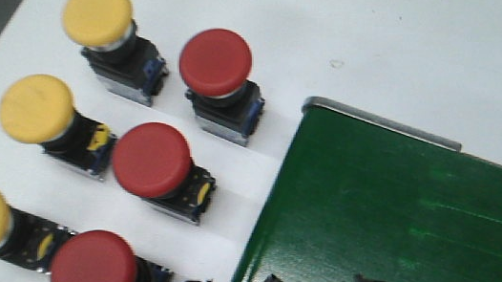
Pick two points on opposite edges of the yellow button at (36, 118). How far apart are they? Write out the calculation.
Actual size: about 3.7 cm
Endpoints: (36, 75), (36, 142)
Apparent size = 142 - 75 = 67 px
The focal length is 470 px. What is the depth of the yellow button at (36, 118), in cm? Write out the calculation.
Distance = focal length * actual size / apparent size = 470 * 3.7 / 67 = 26.0 cm
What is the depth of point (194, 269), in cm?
28.8
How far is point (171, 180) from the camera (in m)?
0.22
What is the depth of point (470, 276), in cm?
21.1
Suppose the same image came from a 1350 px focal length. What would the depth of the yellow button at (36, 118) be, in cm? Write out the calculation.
Distance = focal length * actual size / apparent size = 1350 * 3.7 / 67 = 74.6 cm
